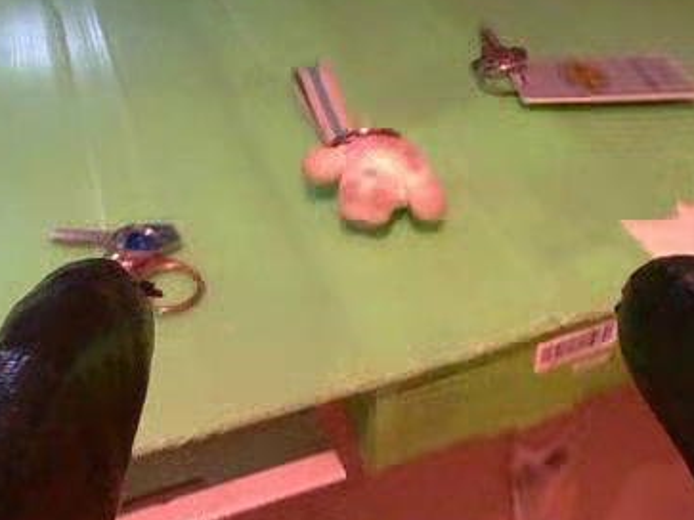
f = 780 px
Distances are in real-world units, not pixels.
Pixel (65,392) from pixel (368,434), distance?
7.2 in
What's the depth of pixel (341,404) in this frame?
9.4 in
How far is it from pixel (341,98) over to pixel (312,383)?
5.9 in
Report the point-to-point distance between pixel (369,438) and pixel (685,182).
6.1 in
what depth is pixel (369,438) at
9.8 in
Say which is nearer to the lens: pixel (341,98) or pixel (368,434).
pixel (368,434)
